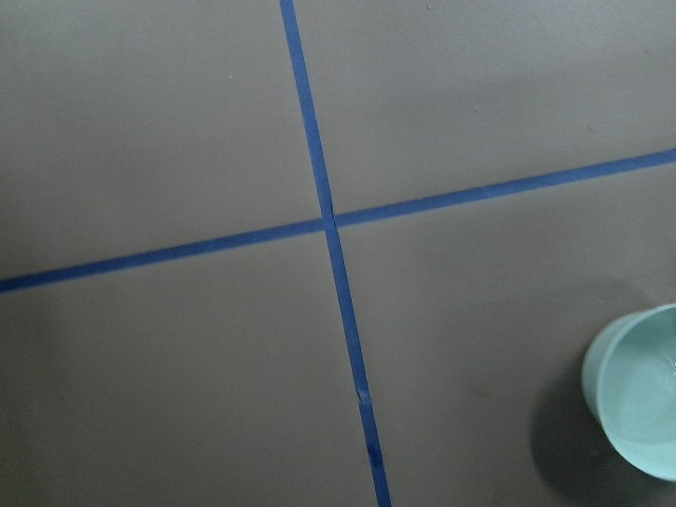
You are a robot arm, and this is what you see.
Roughly how far is pixel (259, 305) from pixel (198, 44) in the actual scene?
A. 0.13 metres
B. 0.08 metres
C. 0.20 metres
C
please estimate depth for pixel (541, 269)
A. 3.17 metres
B. 1.54 metres
C. 0.37 metres
D. 0.75 metres
C
Please tell me the depth of pixel (198, 44) as seen from the camera.
A. 0.36 metres
B. 0.60 metres
A
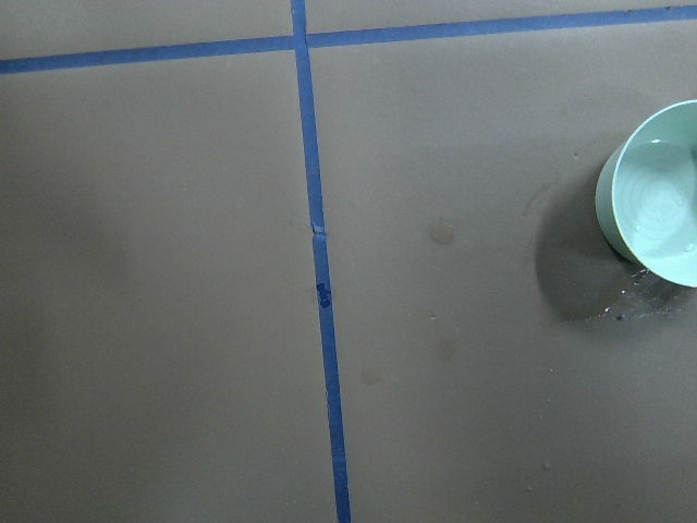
Roughly how far is pixel (645, 80) from pixel (469, 211) in the actual scene?
A. 0.31 metres
B. 0.16 metres
B
please estimate depth for pixel (75, 369)
A. 0.17 metres
B. 0.36 metres
B
Please tell me the depth of pixel (325, 153) as seen from the camera.
A. 0.67 metres
B. 0.36 metres
B
